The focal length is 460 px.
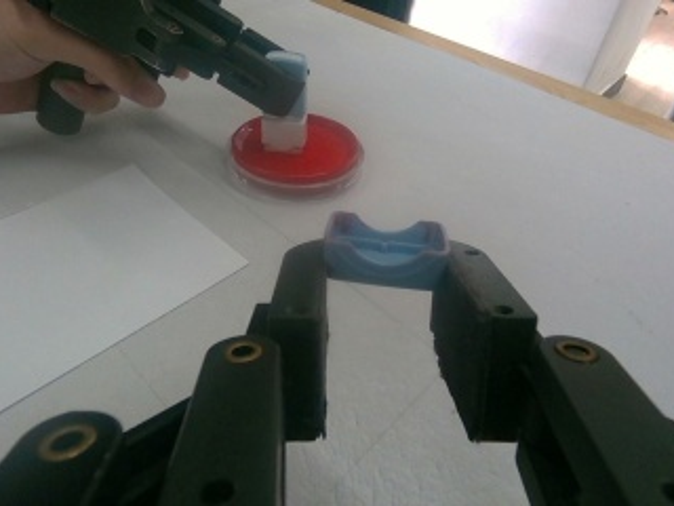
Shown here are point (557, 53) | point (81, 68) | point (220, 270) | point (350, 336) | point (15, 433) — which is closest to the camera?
point (15, 433)

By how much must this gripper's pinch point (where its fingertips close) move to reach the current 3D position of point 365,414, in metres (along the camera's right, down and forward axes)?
(0.001, 0.052, 0.053)

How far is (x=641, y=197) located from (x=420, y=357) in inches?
7.97

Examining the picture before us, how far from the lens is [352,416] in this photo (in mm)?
164

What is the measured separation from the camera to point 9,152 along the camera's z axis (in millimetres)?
264

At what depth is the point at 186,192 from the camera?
0.823 feet

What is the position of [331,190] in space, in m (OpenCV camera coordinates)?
(-0.003, -0.036, 0.263)

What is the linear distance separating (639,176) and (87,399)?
1.112ft

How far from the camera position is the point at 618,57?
1698 mm

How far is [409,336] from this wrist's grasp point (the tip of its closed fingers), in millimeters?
87

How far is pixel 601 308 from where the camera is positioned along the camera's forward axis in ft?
0.697

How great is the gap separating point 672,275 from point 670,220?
54 mm

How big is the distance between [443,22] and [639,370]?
1792mm

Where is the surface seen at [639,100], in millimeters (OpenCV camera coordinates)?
(1312, -663, 1959)

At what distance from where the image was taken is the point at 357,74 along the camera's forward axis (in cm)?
38.7

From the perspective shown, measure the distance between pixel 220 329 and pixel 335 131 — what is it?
15.1 centimetres

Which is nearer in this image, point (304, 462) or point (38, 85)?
point (304, 462)

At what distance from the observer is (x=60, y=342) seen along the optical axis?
0.176m

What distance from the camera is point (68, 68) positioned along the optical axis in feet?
0.783

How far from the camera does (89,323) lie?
18.3 centimetres

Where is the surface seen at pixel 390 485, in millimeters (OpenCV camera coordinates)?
(17, 75, 147)

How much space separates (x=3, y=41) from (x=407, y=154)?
8.70 inches

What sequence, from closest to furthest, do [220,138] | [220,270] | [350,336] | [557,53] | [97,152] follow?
[350,336] → [220,270] → [97,152] → [220,138] → [557,53]

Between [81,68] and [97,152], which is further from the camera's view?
[97,152]

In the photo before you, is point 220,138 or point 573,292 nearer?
point 573,292

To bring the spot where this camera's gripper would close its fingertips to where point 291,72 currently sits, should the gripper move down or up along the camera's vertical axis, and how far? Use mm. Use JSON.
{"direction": "up", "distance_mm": 98}

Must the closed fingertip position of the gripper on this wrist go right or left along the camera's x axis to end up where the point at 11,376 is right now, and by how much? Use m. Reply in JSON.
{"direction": "left", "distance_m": 0.126}
